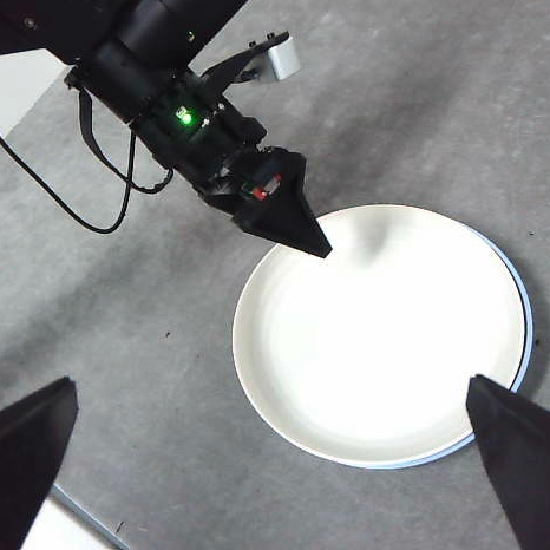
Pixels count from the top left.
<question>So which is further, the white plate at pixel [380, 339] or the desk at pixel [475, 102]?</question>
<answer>It would be the desk.</answer>
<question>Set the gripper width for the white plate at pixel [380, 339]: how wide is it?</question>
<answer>About 213 mm.</answer>
